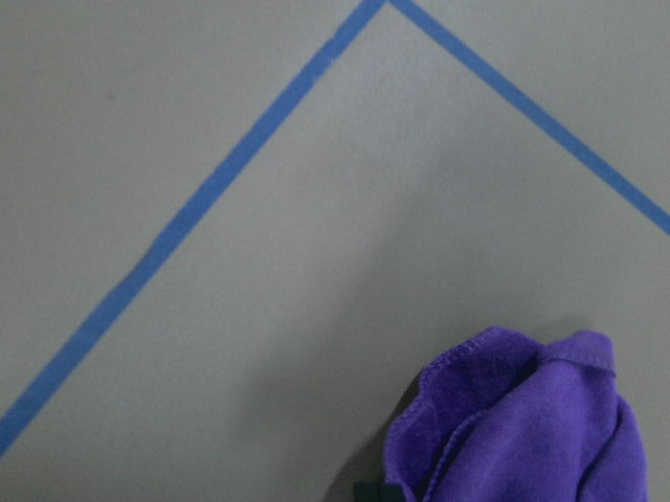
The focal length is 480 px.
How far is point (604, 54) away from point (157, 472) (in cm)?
32.5

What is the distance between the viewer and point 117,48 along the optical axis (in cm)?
23.1

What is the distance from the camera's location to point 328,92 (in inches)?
9.77

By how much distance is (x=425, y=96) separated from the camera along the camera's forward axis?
0.847ft

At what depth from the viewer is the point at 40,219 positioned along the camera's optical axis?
214mm

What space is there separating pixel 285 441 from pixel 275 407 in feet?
0.052

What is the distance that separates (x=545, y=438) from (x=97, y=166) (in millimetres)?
226

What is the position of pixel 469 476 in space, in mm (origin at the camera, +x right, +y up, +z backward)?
(52, -88, -188)

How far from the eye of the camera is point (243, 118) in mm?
238

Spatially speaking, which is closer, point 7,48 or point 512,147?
point 7,48

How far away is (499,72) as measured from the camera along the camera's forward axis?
0.882 ft

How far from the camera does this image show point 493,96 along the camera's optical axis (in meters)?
0.266

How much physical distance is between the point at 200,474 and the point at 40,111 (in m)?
0.179

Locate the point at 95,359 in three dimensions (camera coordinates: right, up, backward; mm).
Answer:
(-104, -48, -210)

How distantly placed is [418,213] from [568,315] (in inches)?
3.82

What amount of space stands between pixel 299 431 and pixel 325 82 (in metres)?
0.172

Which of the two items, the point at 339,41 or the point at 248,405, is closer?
the point at 248,405

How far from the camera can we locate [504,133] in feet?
0.866

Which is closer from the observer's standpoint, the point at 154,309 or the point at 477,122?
the point at 154,309

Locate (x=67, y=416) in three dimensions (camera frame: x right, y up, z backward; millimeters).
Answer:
(-114, -71, -205)

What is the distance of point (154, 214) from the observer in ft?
0.732
